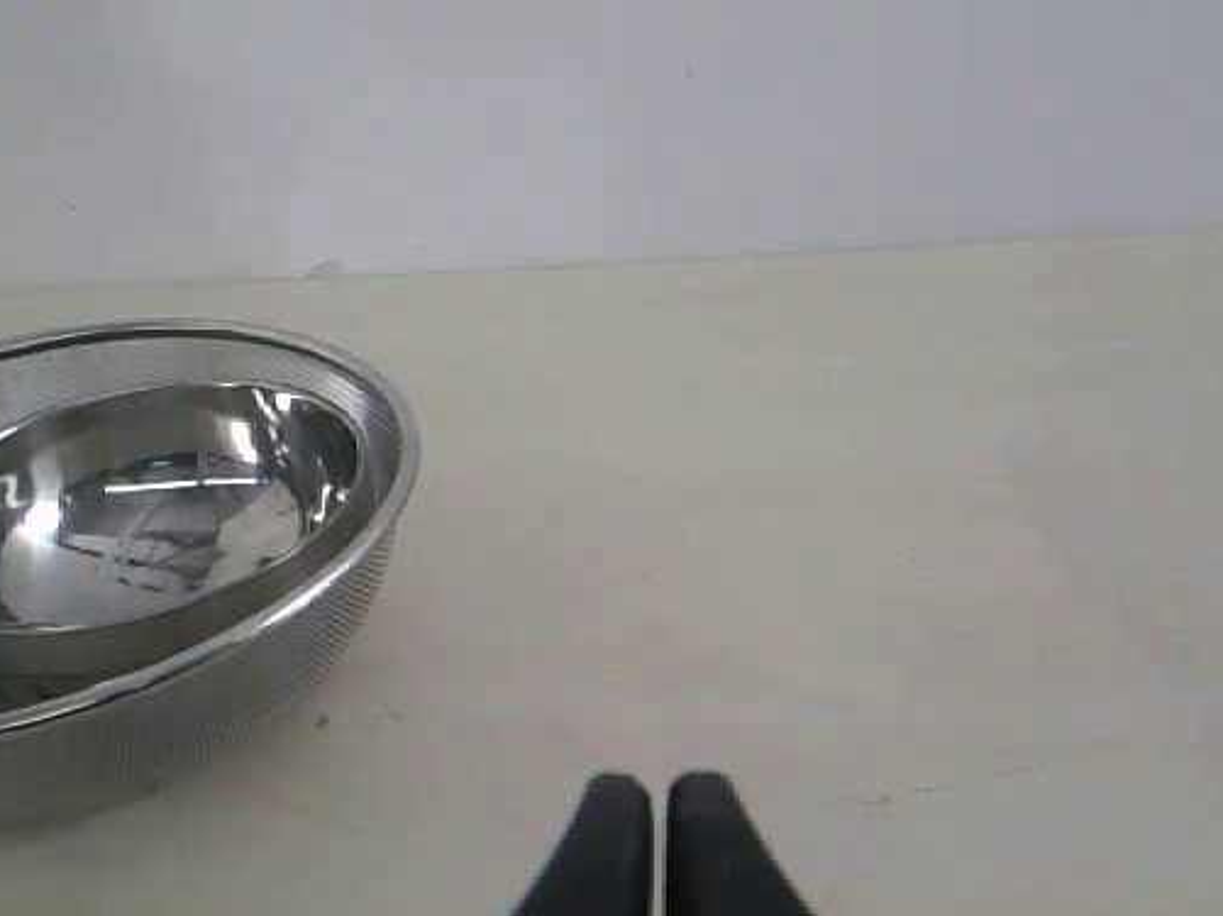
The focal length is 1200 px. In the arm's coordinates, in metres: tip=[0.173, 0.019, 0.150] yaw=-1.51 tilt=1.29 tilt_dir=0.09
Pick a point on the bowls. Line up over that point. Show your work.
Bowls: at (133, 523)
Going straight down, the gripper lands: below the picture
Gap right in the picture ≈ -0.193 m
Gap up in the picture ≈ 0.250 m
Picture right, in the arm's axes = (cos(yaw), sin(yaw)) = (cos(-1.51), sin(-1.51)) = (0.061, -0.998)
Picture up, in the arm's axes = (-sin(yaw), cos(yaw)) = (0.998, 0.061)
Move = gap right × picture right + gap up × picture up = -0.193 × (0.061, -0.998) + 0.250 × (0.998, 0.061) = (0.238, 0.208) m
Goal = tip + move = (0.173, 0.019) + (0.238, 0.208) = (0.411, 0.227) m
Distance to move = √(0.238² + 0.208²) = 0.316 m
Lined up already (within 0.02 m)? 0.316 ≥ 0.02, so no
